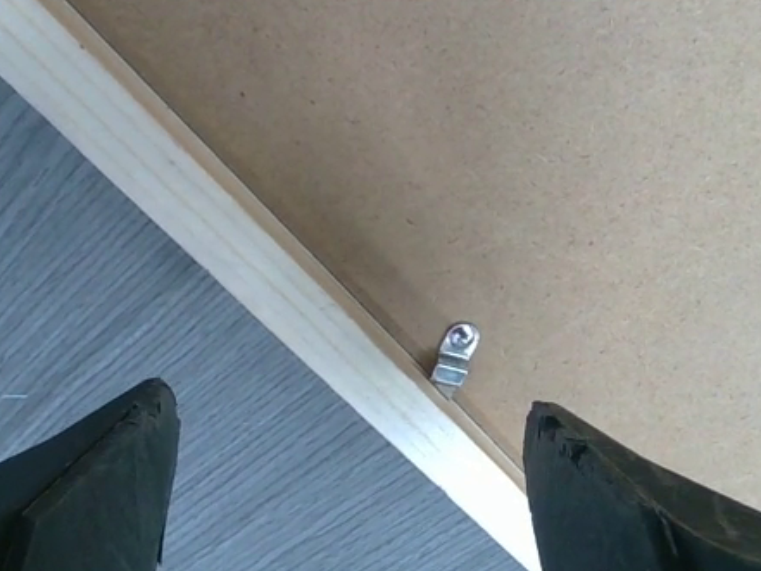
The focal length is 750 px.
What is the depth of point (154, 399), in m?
0.139
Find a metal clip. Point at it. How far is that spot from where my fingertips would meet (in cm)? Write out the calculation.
Where the fingertips would meet: pixel (351, 413), depth ≈ 14.9 cm
Metal clip: pixel (461, 340), depth ≈ 17.4 cm
Forward = object depth - fingertip depth = 17.4 - 14.9 = 2.5 cm
Right of the fingertips ≈ 2.5 cm
Down from the fingertips ≈ -1.4 cm
Straight-line distance = sqrt(forward^2 + right^2 + down^2) = sqrt(2.5^2 + 2.5^2 + (-1.4)^2) = 3.8 cm
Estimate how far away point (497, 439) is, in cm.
19.0
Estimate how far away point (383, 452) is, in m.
0.204
